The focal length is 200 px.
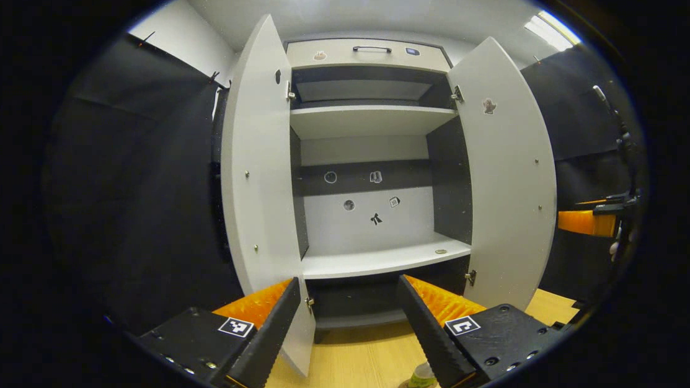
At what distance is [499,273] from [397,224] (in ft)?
1.393

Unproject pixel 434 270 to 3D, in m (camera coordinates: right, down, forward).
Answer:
(0.343, 0.337, 0.658)

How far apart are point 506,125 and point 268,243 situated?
0.500 meters

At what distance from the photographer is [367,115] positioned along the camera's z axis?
49.1 centimetres

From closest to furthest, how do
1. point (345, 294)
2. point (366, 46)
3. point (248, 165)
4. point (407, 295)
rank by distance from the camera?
point (407, 295) < point (248, 165) < point (366, 46) < point (345, 294)

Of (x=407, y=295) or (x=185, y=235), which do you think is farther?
(x=185, y=235)

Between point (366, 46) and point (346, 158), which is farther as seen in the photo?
point (346, 158)

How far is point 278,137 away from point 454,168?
0.499 metres

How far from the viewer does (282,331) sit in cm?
9.3

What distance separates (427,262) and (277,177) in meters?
0.419

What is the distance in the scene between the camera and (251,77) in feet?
0.640

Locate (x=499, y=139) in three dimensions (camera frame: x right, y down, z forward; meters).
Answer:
(0.332, -0.132, 0.316)

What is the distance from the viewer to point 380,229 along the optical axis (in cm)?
70.0

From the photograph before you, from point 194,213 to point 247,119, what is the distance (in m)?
0.840

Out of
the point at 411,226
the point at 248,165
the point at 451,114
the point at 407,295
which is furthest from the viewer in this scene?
the point at 411,226

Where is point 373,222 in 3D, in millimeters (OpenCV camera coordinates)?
(102, 115, 697)

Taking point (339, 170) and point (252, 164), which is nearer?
point (252, 164)

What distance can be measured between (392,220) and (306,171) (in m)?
0.364

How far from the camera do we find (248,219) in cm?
20.4

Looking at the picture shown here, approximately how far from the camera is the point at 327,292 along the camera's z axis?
0.618 m

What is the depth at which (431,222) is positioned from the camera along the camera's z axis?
2.335 ft

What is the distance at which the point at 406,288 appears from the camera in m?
0.126

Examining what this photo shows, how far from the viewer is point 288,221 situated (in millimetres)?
374
